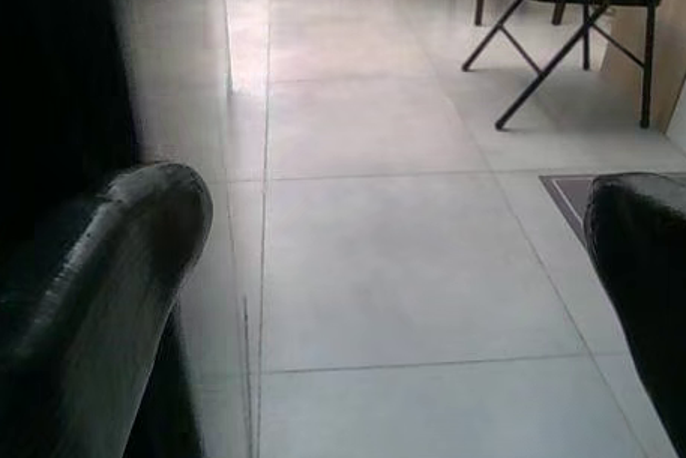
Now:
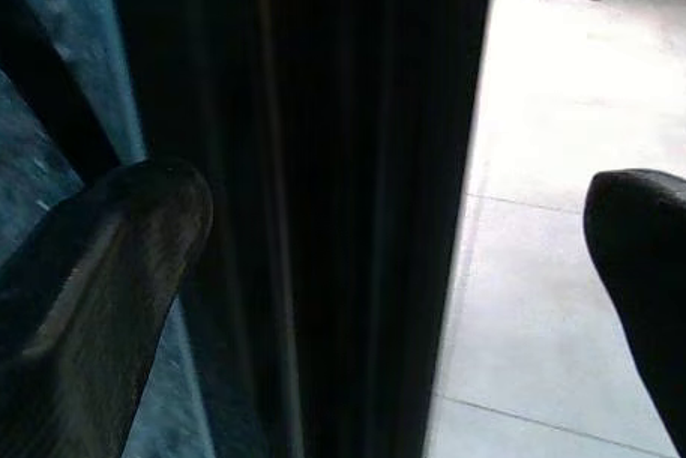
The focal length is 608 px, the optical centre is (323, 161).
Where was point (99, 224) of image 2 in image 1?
on the gripper
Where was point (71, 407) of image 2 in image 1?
on the gripper
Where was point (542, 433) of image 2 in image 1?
[357, 375]
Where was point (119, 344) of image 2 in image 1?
on the gripper
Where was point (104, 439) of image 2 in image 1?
on the gripper
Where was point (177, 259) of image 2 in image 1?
on the gripper
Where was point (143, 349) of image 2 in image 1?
on the gripper
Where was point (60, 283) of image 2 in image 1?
on the gripper
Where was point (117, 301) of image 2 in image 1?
on the gripper
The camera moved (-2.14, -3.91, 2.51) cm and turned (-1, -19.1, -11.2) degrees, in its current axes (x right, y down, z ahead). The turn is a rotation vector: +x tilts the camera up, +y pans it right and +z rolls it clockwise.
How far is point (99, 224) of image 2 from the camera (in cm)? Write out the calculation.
Match in image 1: it moves with the camera, so can't triangulate
Depth by eye ≈ 6.7 cm
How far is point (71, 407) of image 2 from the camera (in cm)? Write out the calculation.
Match in image 1: it moves with the camera, so can't triangulate
Depth by eye ≈ 6.2 cm
